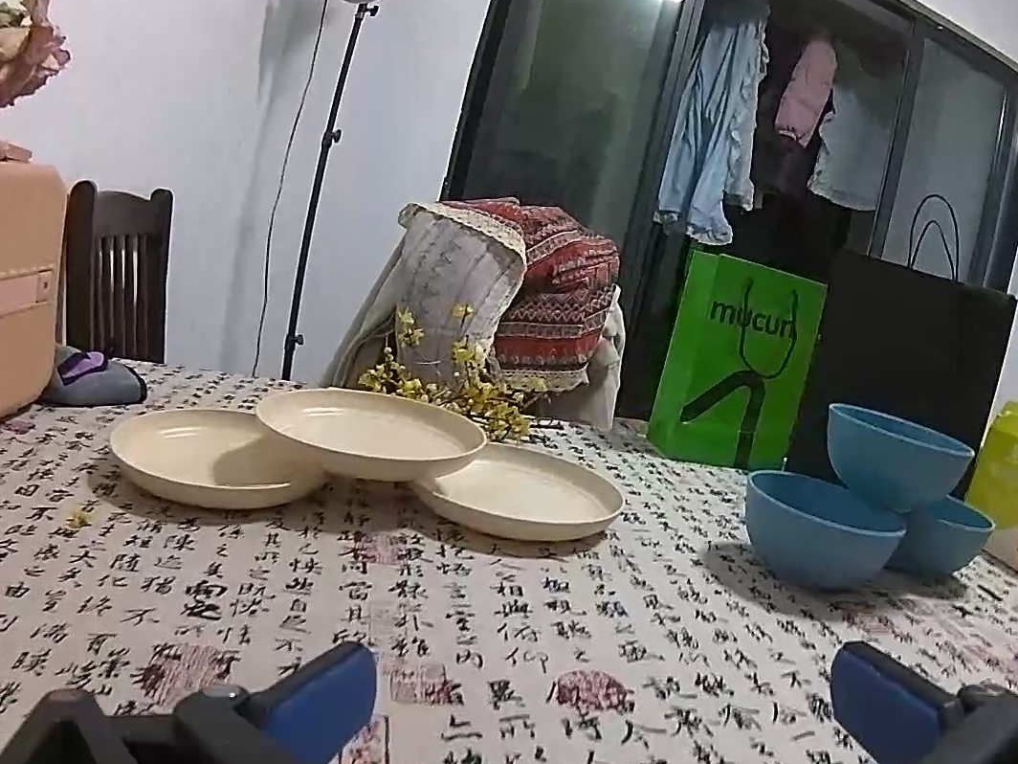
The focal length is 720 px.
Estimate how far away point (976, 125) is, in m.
2.571
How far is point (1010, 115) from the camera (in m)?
2.567
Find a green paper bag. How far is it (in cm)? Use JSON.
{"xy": [732, 356], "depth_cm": 92.3}
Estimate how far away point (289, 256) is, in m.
1.835
